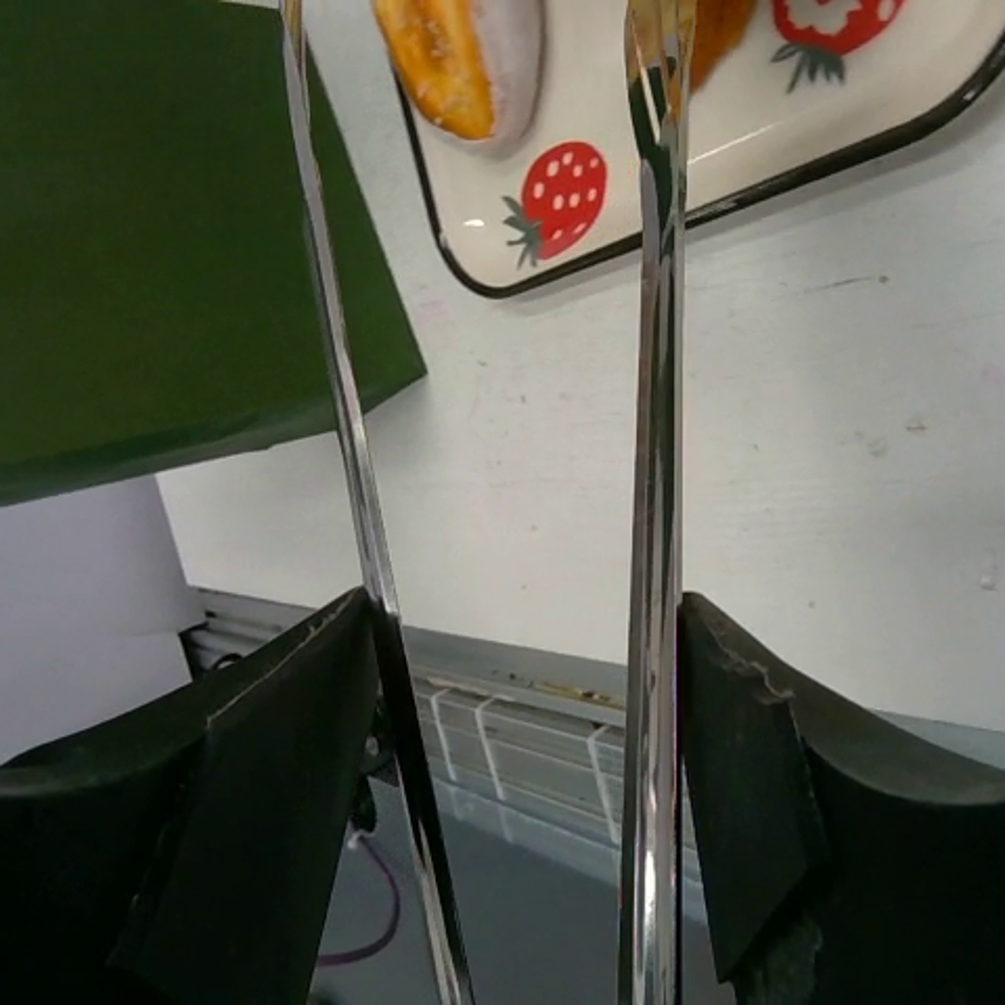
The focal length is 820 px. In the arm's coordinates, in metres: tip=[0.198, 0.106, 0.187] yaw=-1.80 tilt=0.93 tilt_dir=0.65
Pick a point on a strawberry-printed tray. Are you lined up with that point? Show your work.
Strawberry-printed tray: pixel (828, 84)
Spot straight below the gripper: (931, 437)
Error right in the picture: about -0.045 m
Error up in the picture: about 0.106 m
Picture right, in the arm's axes = (cos(yaw), sin(yaw)) = (cos(-1.80), sin(-1.80)) = (-0.227, -0.974)
Picture up, in the arm's axes = (-sin(yaw), cos(yaw)) = (0.974, -0.227)
Move = error right * picture right + error up * picture up = -0.045 * (-0.227, -0.974) + 0.106 * (0.974, -0.227) = (0.113, 0.020) m
New position = tip + move = (0.198, 0.106) + (0.113, 0.020) = (0.311, 0.126) m
Length of the move = sqrt(0.113^2 + 0.020^2) = 0.115 m
Lined up (within 0.02 m)? 0.115 >= 0.02, so no
